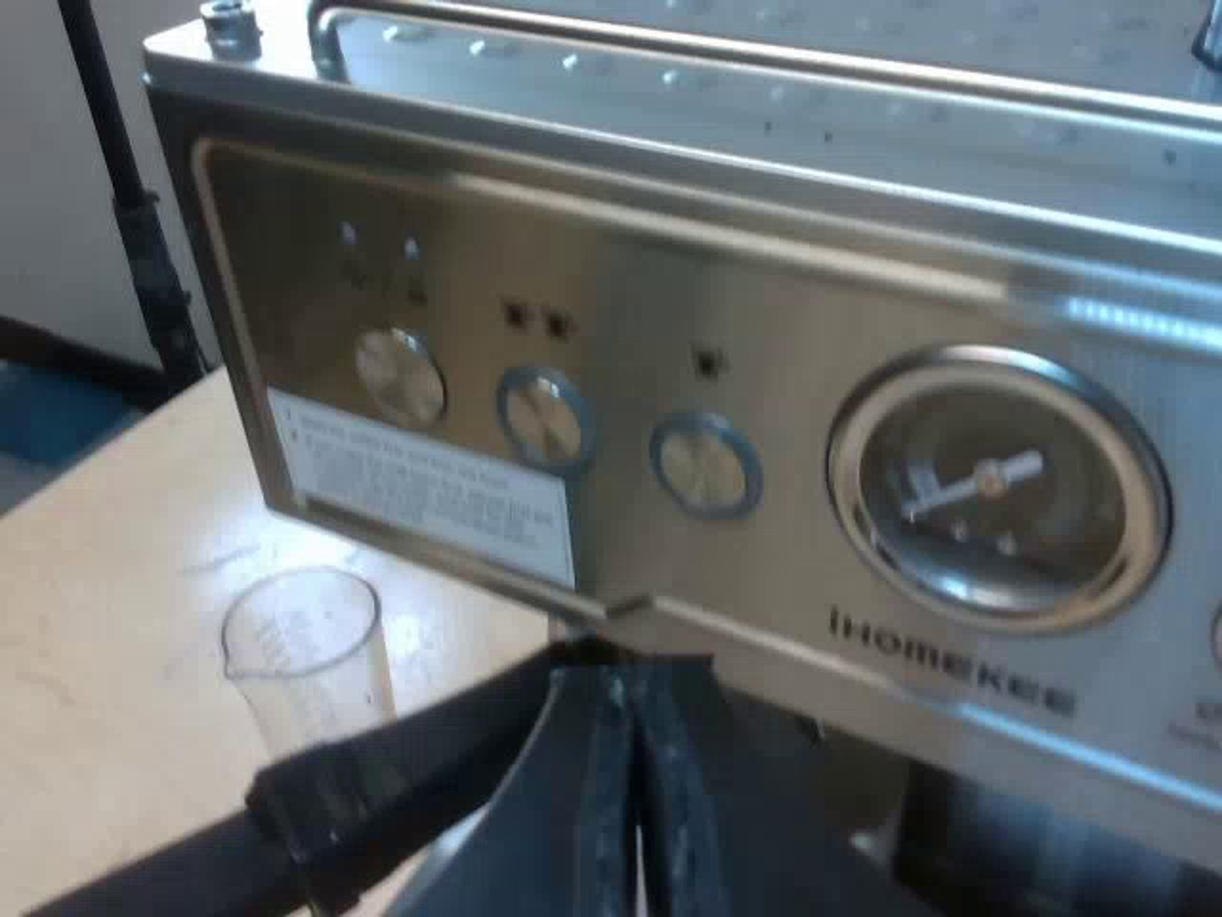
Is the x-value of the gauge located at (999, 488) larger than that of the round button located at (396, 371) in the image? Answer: yes
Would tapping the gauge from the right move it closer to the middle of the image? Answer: yes
